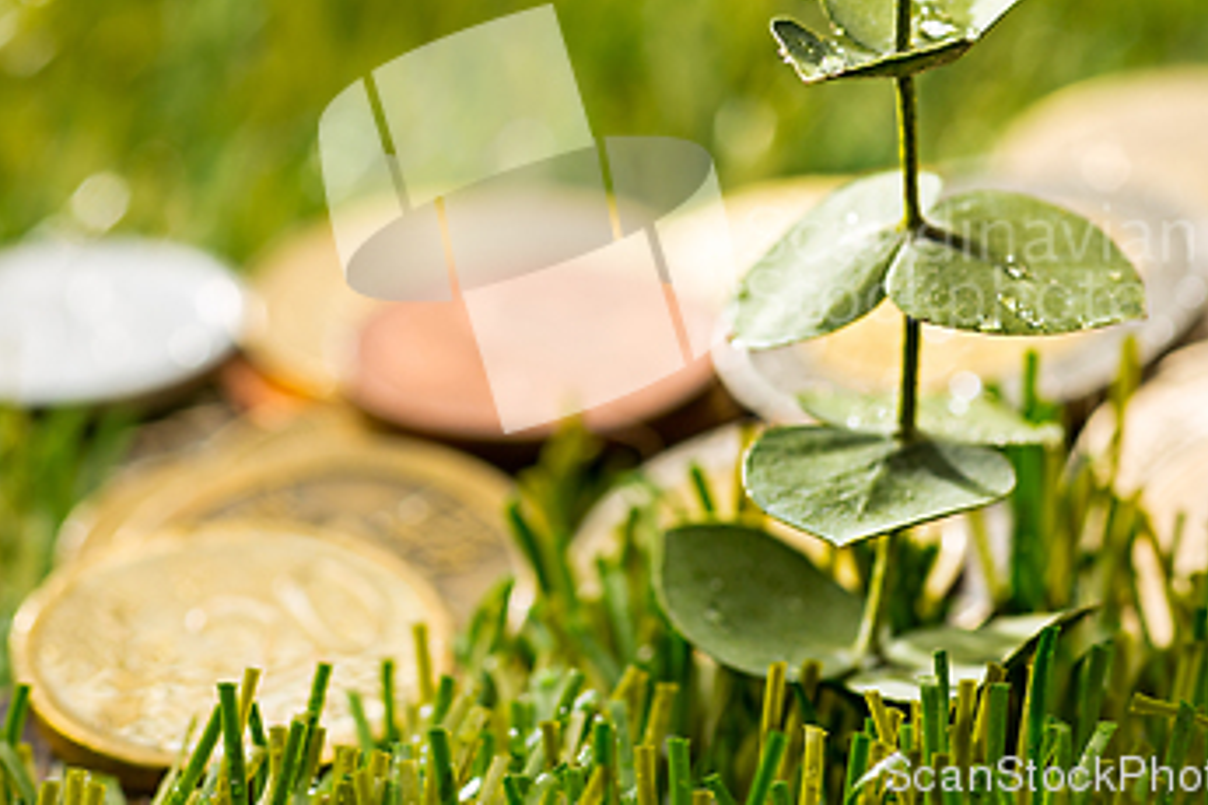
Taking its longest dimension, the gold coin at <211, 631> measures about 2.5 cm.
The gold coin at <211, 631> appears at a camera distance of 15.5 cm.
